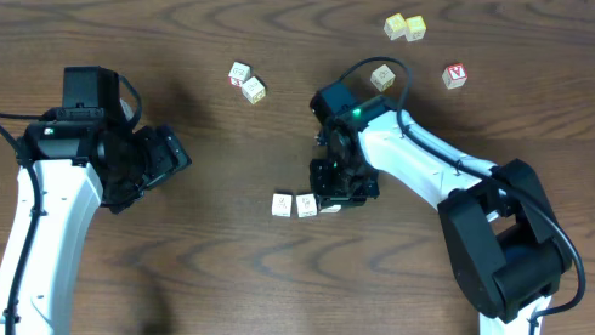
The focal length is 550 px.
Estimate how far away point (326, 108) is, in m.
0.775
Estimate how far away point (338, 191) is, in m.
0.828
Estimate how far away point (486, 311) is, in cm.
53.1
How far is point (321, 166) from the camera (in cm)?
84.3
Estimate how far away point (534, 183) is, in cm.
50.6
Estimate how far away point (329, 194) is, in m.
0.822
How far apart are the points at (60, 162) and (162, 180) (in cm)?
21.0
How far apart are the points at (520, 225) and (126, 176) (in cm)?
43.6
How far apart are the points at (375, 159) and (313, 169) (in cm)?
19.2
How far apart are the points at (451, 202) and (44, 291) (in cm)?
35.2
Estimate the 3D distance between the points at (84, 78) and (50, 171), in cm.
13.6
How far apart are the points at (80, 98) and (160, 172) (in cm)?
14.5
